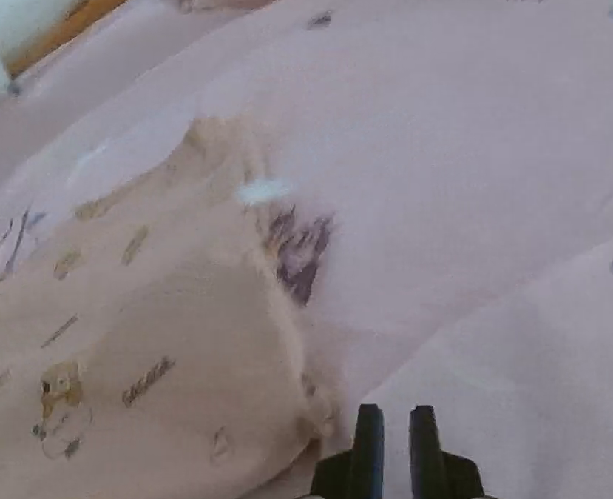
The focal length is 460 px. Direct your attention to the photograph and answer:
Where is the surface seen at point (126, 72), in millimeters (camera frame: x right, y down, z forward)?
(-224, -215, 493)

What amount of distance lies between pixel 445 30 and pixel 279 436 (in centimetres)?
29.5

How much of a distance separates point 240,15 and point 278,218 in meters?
0.372

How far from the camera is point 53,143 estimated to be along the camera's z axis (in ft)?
1.594

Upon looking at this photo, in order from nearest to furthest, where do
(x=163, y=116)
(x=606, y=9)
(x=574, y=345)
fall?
(x=574, y=345) < (x=606, y=9) < (x=163, y=116)

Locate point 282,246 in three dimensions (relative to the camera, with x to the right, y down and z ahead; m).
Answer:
(-0.010, -0.002, 0.202)

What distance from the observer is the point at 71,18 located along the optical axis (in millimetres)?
599

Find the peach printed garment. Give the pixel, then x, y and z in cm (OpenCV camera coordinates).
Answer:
(101, 377), at (-8.9, 5.1, 17.6)

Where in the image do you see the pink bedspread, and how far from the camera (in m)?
(545, 133), 0.192 m

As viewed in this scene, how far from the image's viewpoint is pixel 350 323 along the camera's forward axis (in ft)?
0.528

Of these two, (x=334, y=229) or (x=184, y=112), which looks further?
(x=184, y=112)

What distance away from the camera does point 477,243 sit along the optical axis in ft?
0.534

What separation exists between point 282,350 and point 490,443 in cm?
7.5

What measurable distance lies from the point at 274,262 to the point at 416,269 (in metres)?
0.062

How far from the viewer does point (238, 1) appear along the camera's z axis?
0.473 meters

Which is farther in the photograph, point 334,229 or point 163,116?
point 163,116

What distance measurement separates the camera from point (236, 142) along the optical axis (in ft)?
0.890

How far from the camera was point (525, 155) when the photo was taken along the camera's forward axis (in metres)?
0.187

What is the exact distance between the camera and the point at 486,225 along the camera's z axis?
0.167m
